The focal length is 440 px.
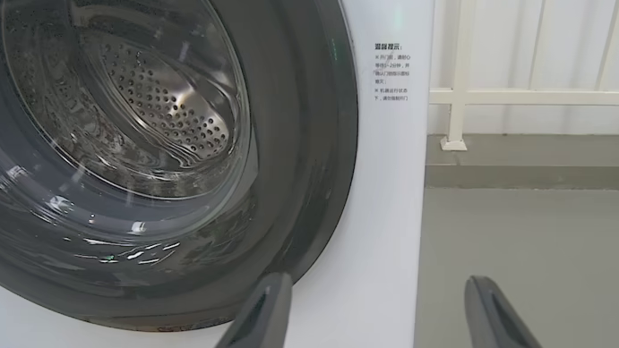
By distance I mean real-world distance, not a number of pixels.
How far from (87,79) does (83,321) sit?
0.921 feet

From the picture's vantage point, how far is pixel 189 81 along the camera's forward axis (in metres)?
0.44

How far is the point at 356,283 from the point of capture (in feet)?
1.51

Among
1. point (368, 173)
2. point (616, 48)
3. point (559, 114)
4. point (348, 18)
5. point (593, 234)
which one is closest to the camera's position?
point (348, 18)

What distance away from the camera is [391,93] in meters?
0.37

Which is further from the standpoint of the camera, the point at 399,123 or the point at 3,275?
the point at 3,275

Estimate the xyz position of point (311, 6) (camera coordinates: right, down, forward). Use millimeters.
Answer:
(2, -112, 312)

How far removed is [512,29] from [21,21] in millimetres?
1082

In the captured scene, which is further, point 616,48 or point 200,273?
point 616,48

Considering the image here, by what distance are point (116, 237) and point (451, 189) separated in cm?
90.6

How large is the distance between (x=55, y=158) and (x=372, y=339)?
0.39 metres

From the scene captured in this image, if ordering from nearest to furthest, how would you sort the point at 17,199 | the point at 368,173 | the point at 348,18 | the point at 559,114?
the point at 348,18 < the point at 368,173 < the point at 17,199 < the point at 559,114

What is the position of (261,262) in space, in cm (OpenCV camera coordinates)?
(-4.5, 8.2, 41.4)

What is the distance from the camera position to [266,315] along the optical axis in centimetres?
8.8

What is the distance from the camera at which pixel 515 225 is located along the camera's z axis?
98.4cm

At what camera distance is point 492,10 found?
1.13m

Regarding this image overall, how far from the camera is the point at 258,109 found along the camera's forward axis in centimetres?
36.8

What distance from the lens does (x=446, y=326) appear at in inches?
28.22

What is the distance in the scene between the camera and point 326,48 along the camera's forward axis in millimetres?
321

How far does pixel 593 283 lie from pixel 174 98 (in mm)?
790

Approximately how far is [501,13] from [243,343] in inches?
49.07

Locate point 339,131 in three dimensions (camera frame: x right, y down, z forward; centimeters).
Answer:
(2.2, -3.2, 34.2)

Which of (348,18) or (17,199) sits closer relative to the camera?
(348,18)
